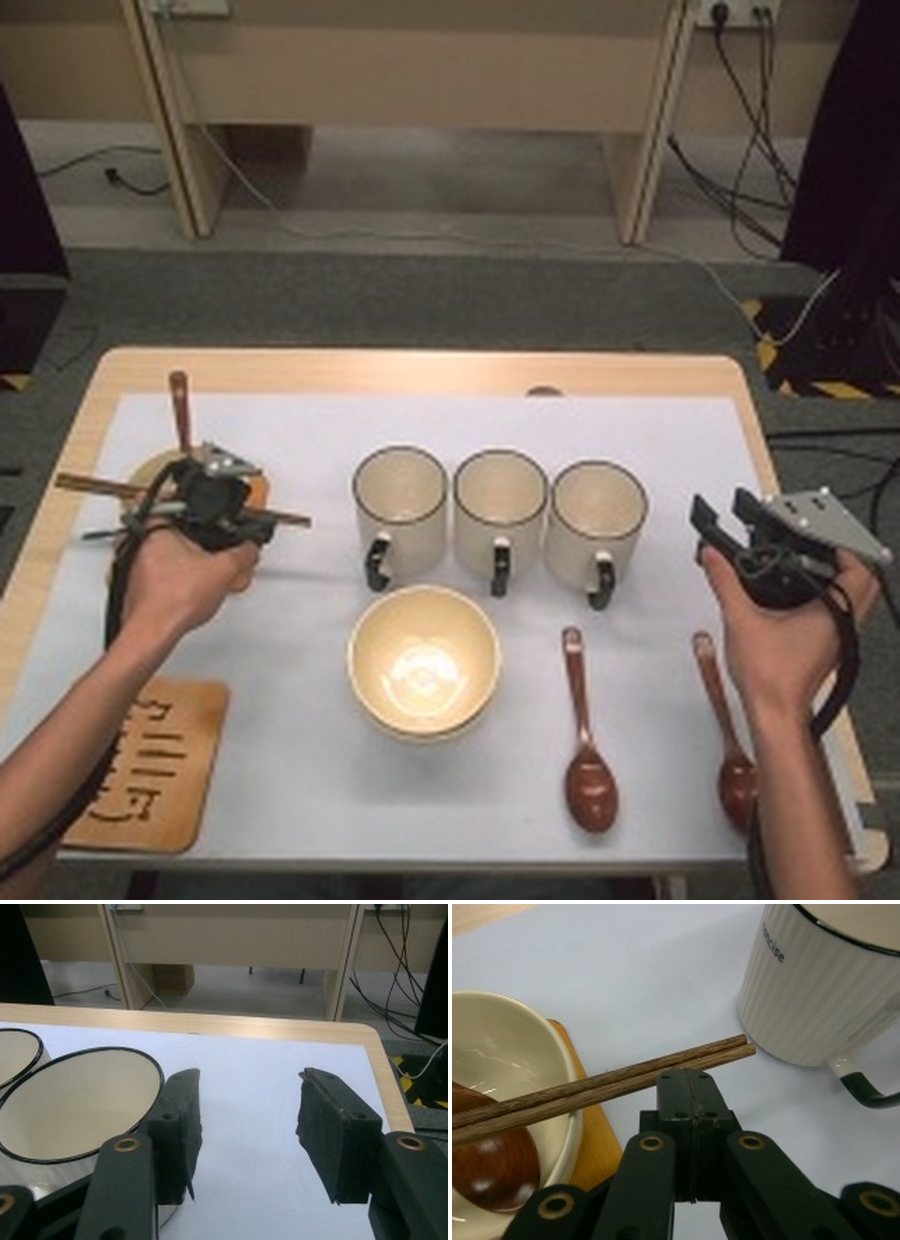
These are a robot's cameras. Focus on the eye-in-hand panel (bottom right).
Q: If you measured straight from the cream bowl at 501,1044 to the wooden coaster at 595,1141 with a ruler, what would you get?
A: 7.4 centimetres
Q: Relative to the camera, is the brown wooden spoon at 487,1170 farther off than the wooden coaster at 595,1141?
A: no
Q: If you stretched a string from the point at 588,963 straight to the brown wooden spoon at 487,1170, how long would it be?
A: 16.5 centimetres
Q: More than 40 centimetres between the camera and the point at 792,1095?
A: no
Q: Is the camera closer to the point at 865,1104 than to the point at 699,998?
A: yes
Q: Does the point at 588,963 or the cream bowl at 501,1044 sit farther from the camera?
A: the point at 588,963
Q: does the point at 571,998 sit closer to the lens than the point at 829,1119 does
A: no
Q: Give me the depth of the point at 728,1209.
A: 7.6 centimetres
